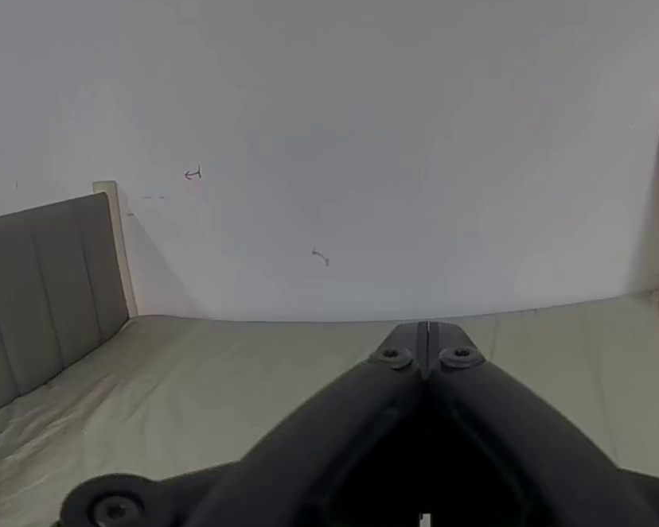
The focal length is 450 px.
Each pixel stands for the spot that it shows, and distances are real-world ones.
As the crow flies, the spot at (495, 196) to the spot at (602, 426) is 622 millimetres.
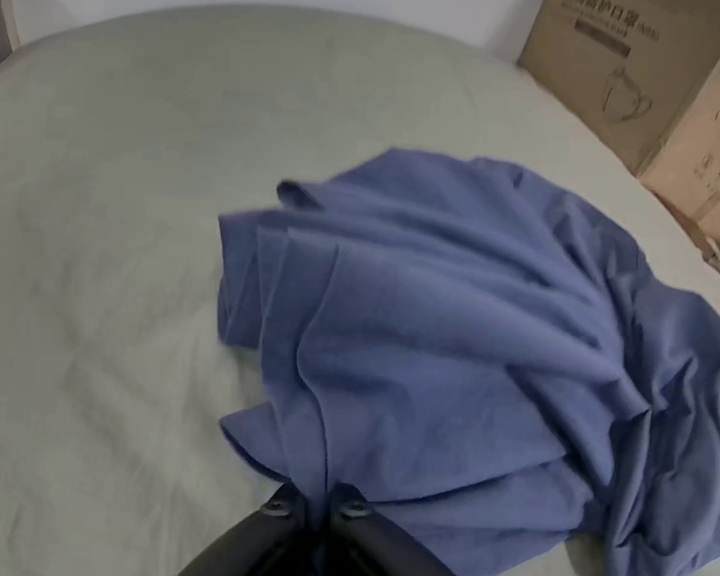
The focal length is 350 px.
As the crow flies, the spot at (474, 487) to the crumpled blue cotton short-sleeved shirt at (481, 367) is 50 millimetres.
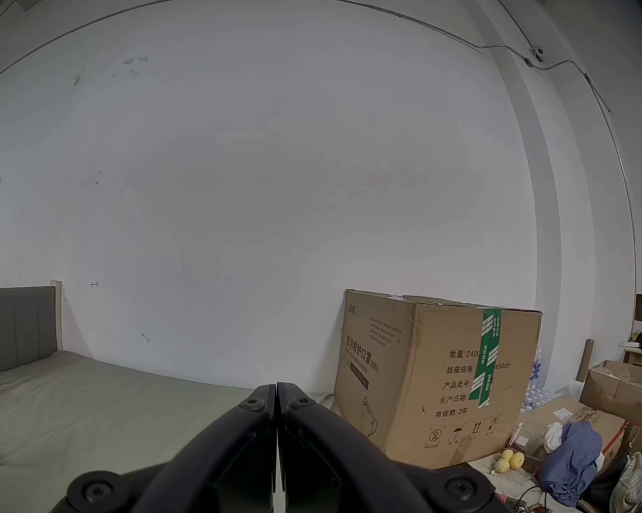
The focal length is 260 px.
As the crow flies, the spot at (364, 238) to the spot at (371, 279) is 192 millimetres.
